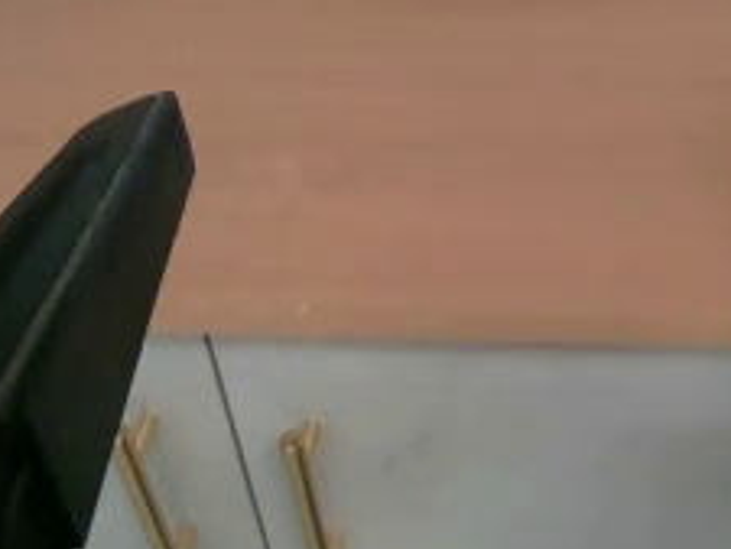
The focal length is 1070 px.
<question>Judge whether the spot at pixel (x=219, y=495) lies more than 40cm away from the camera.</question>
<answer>yes</answer>
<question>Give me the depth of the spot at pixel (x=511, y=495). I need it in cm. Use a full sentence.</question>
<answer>Judging by eye, the spot at pixel (x=511, y=495) is 52.5cm from the camera.</answer>
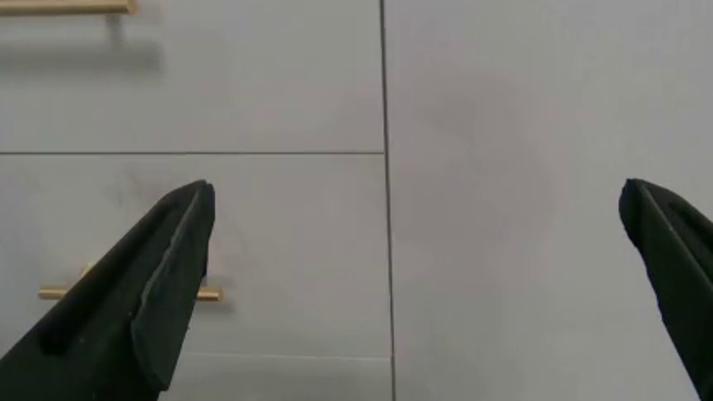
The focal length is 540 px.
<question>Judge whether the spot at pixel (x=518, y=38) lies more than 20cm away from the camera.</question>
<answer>yes</answer>
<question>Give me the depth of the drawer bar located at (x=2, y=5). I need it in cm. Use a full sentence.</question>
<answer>Judging by eye, the drawer bar located at (x=2, y=5) is 27.2cm from the camera.</answer>
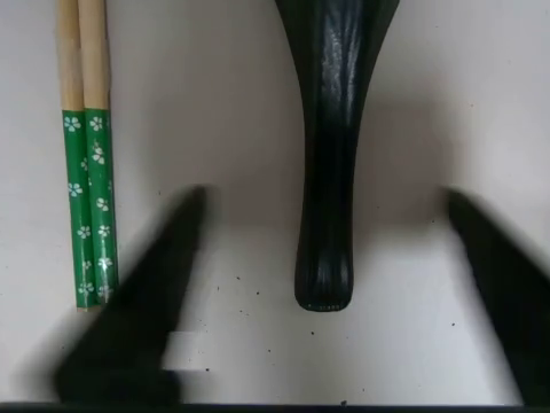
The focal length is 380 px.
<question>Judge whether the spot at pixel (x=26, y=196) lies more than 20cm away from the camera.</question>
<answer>no</answer>
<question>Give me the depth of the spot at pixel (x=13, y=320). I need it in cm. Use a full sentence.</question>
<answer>Judging by eye, the spot at pixel (x=13, y=320) is 17.1cm from the camera.</answer>
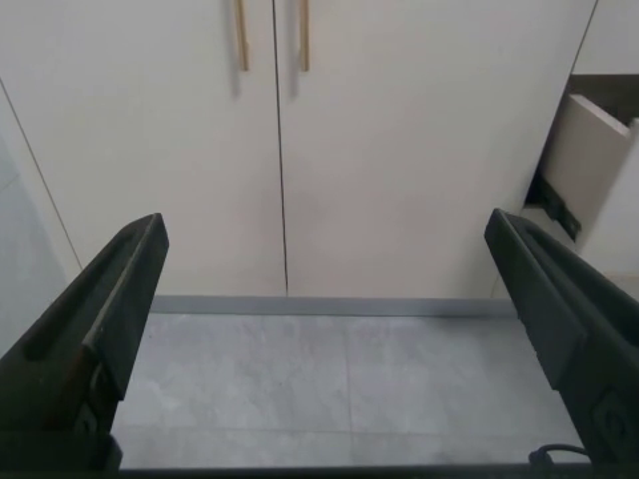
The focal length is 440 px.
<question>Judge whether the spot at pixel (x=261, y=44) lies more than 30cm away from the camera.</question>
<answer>yes</answer>
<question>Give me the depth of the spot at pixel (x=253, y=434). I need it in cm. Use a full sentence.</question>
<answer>Judging by eye, the spot at pixel (x=253, y=434) is 74.6cm from the camera.</answer>
